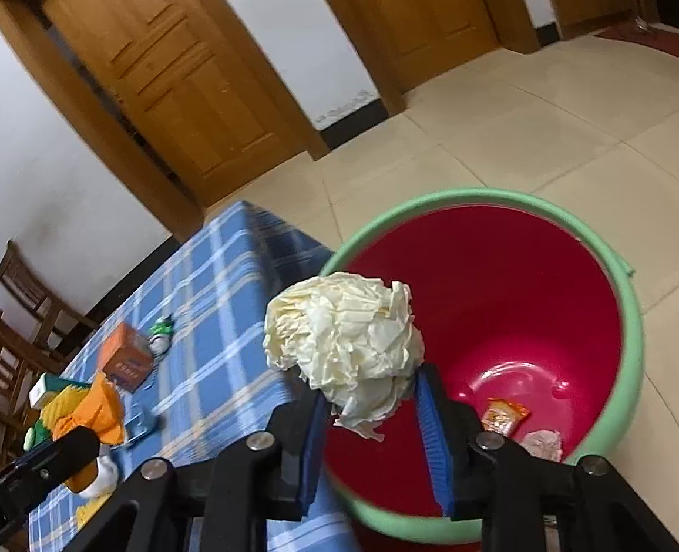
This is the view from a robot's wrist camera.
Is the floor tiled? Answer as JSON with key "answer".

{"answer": "yes"}

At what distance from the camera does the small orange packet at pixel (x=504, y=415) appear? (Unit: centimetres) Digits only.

35.3

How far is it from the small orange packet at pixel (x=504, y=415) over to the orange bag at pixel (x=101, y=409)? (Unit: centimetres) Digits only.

38.0

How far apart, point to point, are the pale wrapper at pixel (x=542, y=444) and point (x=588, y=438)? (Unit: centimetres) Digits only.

23.4

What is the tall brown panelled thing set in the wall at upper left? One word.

Door

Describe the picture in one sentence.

A gripper holds a crumpled cream-coloured wad near a red bin with a green rim, beside a table with a blue plaid cloth and assorted items on it.

